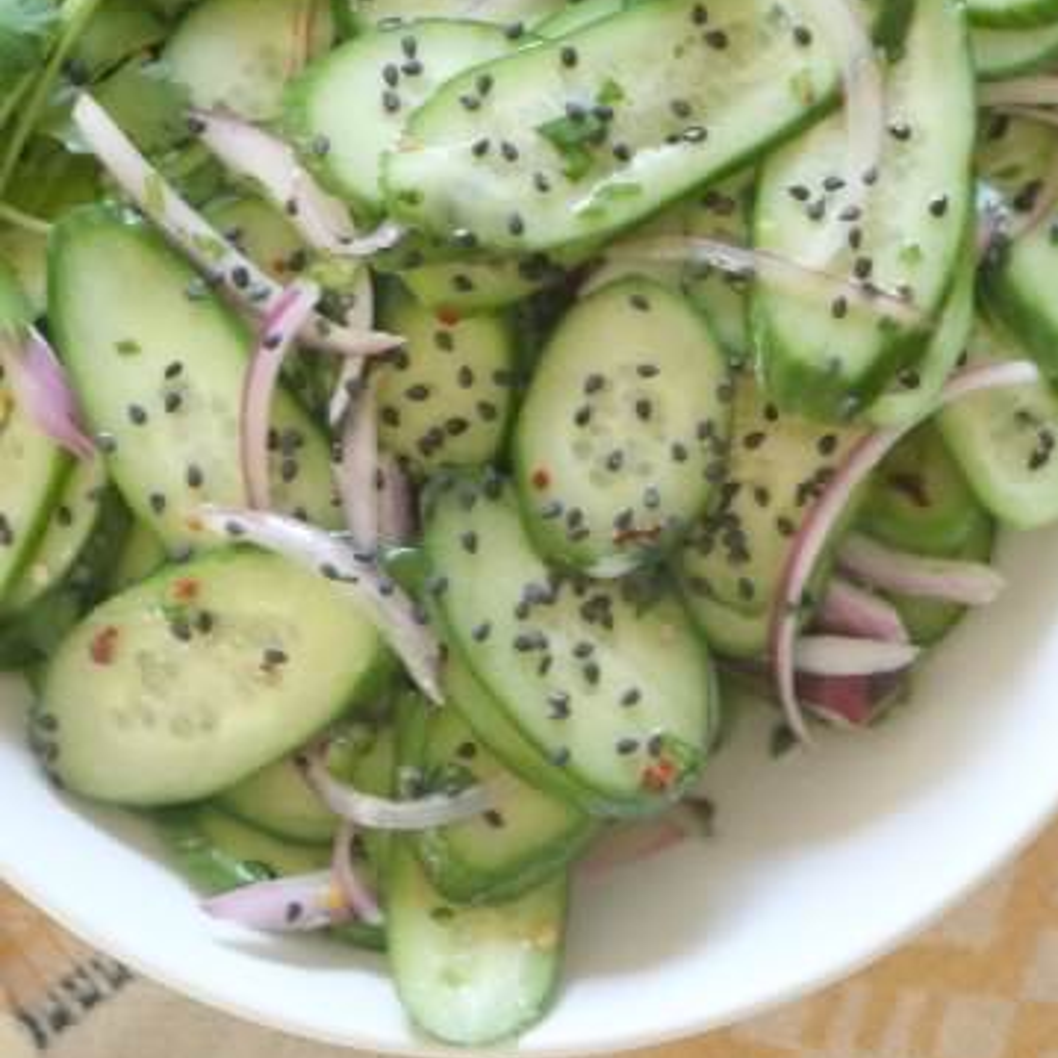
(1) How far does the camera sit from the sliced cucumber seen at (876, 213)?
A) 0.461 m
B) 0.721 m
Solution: A)
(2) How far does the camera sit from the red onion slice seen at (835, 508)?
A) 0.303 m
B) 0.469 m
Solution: B)
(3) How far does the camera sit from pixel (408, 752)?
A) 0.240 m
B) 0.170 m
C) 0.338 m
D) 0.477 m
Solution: D)
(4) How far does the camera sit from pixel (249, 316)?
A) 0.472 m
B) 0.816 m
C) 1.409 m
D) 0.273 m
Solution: A)
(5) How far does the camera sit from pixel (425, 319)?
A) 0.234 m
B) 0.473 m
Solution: B)
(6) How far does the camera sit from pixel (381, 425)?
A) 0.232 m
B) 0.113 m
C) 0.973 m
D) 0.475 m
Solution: D)
